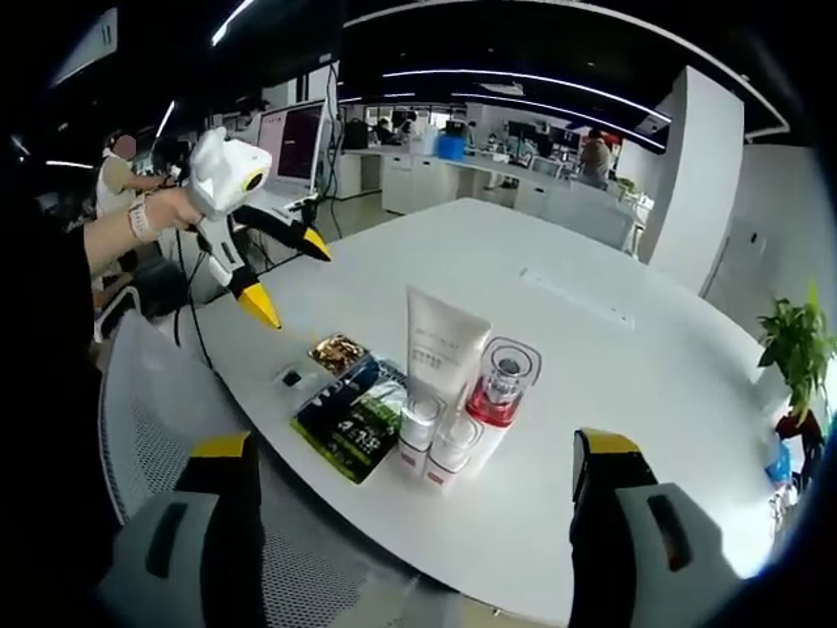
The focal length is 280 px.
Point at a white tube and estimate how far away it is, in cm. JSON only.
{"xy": [449, 336], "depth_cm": 17.5}
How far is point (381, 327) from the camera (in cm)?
42.7
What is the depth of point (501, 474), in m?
0.25
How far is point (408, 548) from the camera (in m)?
0.18
